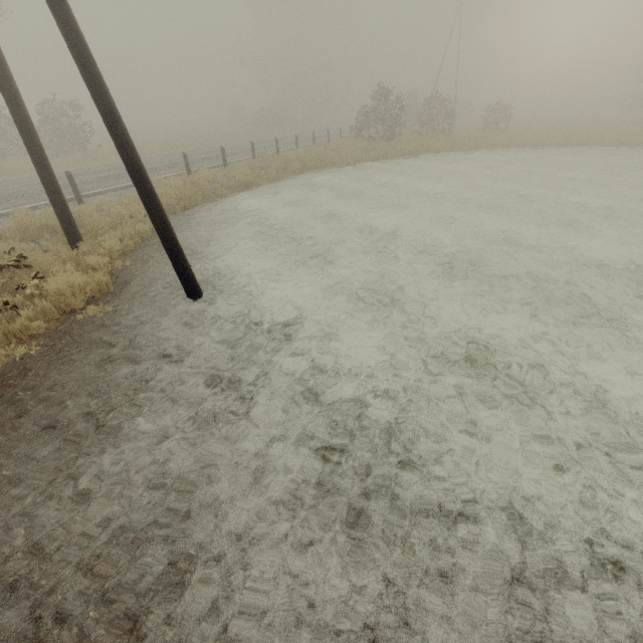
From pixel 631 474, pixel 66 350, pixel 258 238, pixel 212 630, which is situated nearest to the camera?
pixel 212 630

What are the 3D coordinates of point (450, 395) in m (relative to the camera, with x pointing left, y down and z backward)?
(-1.61, 0.92, -4.01)

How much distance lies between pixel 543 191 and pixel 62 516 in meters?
16.5

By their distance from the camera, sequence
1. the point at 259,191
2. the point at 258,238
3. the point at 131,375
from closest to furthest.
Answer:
1. the point at 131,375
2. the point at 258,238
3. the point at 259,191

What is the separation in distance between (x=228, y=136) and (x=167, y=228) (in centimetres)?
3000

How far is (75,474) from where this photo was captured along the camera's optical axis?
10.3ft

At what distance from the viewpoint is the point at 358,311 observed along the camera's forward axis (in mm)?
5629

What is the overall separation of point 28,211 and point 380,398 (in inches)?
455

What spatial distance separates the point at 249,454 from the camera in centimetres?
333

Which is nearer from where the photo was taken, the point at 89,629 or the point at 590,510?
the point at 89,629

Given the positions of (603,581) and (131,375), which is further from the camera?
(131,375)

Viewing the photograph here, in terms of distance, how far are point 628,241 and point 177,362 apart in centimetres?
1091

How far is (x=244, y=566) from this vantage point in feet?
8.26

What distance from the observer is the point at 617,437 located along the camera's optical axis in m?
3.49

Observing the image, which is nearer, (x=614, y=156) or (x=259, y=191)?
(x=259, y=191)

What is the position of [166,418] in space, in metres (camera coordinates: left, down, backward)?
(1.79, 1.12, -3.71)

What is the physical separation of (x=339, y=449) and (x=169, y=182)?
12.6m

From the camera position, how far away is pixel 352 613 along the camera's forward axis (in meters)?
2.29

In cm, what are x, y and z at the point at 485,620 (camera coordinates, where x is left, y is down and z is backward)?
(-115, 210, -226)

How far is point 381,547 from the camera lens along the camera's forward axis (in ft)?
8.63
